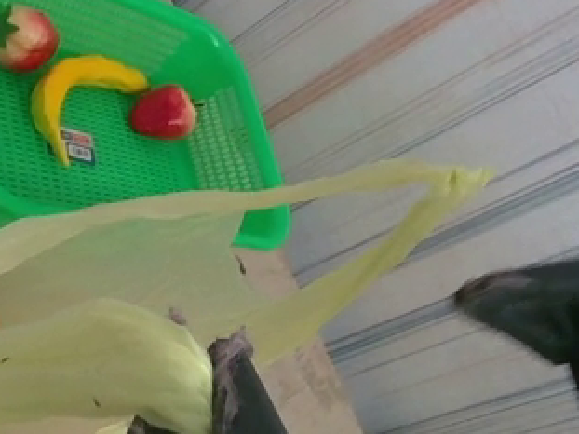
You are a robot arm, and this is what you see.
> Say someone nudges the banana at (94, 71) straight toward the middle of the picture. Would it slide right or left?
Right.
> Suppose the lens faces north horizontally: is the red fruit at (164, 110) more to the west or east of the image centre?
West.
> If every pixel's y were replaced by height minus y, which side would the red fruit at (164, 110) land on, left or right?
Left.
